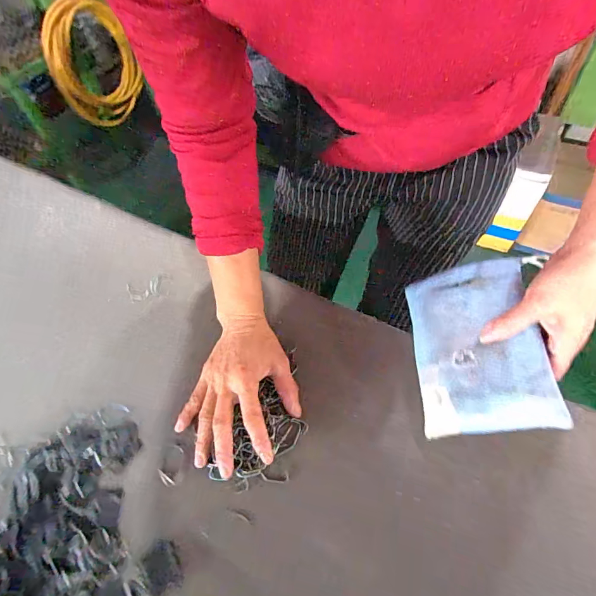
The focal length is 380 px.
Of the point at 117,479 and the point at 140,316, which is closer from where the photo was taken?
the point at 117,479

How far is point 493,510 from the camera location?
0.355 metres

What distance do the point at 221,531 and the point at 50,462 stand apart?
185mm

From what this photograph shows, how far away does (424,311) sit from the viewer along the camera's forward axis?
406mm

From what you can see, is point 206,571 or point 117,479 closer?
point 206,571

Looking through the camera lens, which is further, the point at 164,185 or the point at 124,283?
the point at 164,185

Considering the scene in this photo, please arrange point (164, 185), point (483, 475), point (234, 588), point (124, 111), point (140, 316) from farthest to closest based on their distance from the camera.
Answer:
point (164, 185) → point (124, 111) → point (140, 316) → point (483, 475) → point (234, 588)

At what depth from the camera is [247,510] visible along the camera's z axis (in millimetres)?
355

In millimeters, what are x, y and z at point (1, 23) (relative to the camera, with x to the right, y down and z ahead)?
(-1460, -1350, 1828)

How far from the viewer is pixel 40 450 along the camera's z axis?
383mm

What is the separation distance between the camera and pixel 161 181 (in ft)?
5.629

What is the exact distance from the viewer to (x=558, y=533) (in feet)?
1.109

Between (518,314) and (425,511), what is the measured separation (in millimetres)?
201

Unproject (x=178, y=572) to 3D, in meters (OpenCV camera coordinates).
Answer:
(-0.103, 0.235, 0.328)

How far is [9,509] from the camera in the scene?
14.10 inches

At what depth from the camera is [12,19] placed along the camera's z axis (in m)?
1.881

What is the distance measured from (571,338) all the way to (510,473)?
0.141m

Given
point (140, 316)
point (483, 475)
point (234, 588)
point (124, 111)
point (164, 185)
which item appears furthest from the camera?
point (164, 185)

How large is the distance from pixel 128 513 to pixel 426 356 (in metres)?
0.323

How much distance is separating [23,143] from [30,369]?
5.295 feet

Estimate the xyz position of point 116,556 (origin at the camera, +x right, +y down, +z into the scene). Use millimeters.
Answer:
(-160, 227, 334)

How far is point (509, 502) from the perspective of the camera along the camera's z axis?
357mm

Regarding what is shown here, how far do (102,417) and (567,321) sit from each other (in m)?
0.454
